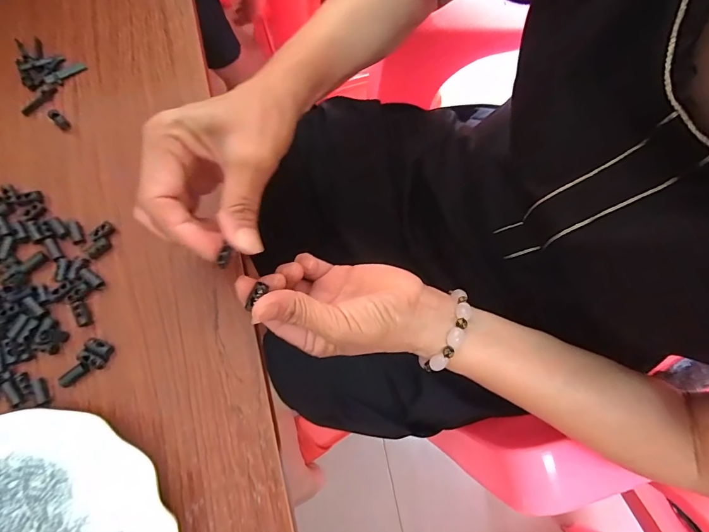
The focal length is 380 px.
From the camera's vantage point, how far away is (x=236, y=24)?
2.657ft

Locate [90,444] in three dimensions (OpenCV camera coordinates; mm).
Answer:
(-177, 120, 253)

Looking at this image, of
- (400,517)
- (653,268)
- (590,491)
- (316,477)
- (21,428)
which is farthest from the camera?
(400,517)

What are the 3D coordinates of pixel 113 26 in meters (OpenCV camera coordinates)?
(-0.229, -0.228, 0.359)

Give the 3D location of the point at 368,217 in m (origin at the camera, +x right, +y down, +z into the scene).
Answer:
(0.017, -0.062, 0.486)

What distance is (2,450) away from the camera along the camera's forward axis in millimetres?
250

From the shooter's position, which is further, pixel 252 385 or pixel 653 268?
pixel 252 385

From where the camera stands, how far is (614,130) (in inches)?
7.73

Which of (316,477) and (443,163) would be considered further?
(316,477)

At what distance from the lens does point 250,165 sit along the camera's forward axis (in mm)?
217

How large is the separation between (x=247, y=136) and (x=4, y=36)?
1.079 feet

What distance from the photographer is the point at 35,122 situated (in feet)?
1.09

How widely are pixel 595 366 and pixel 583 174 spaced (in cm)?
13.7

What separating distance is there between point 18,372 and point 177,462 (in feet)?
0.44

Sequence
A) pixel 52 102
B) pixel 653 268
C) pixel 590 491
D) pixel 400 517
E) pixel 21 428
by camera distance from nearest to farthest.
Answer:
pixel 653 268 → pixel 21 428 → pixel 590 491 → pixel 52 102 → pixel 400 517

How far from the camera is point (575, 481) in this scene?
28.6 cm

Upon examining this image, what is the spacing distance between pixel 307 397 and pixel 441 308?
0.20 meters

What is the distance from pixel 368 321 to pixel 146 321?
174mm

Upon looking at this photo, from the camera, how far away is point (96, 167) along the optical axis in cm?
32.0

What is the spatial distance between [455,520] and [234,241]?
2.620ft

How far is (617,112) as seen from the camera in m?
0.19

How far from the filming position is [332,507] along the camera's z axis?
77.5 cm

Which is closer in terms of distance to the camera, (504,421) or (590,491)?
(590,491)
